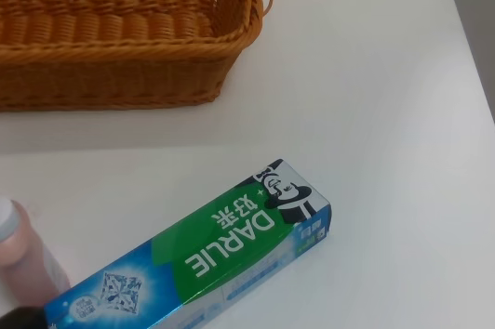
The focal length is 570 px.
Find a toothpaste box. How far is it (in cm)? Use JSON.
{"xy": [190, 273], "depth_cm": 38.1}
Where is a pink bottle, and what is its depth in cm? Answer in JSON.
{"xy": [17, 245], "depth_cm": 33.4}
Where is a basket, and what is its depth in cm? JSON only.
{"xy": [106, 73], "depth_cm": 47.5}
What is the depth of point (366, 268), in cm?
44.6
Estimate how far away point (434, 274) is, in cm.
44.7
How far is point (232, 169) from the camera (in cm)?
49.8
